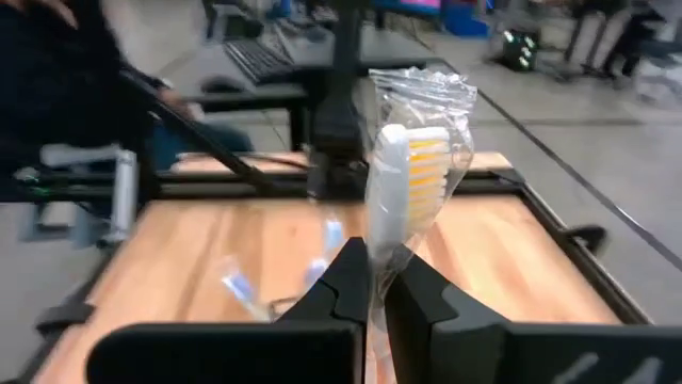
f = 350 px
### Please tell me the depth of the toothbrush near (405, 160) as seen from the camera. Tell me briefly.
The toothbrush near (405, 160) sits about 7.9 centimeters away.

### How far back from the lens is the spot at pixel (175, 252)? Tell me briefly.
It's 55.0 centimeters away.

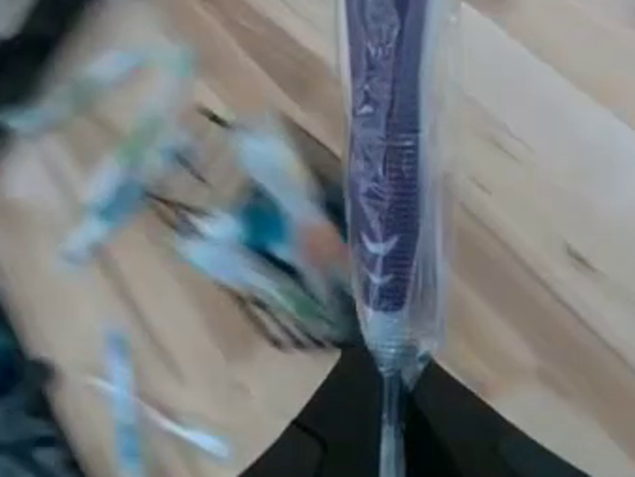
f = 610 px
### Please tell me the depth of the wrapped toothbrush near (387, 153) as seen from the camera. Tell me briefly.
The wrapped toothbrush near (387, 153) sits about 8.1 centimeters away.

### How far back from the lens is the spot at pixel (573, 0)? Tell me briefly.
It's 38.1 centimeters away.

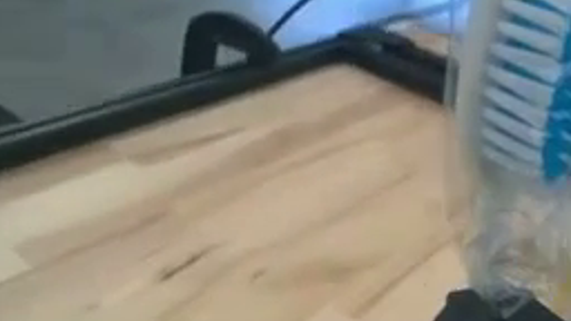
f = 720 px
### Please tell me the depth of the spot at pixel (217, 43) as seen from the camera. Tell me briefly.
The spot at pixel (217, 43) sits about 70.2 centimeters away.

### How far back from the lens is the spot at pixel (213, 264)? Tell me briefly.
It's 44.1 centimeters away.

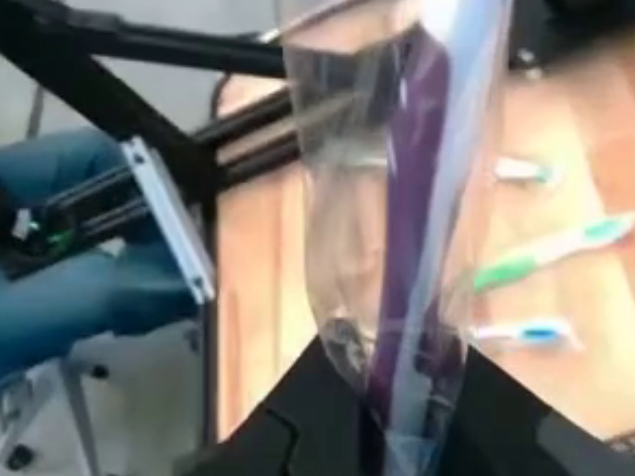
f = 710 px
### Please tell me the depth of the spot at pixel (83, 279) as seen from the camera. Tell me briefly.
The spot at pixel (83, 279) sits about 118.4 centimeters away.

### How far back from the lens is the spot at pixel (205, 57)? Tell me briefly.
It's 52.9 centimeters away.

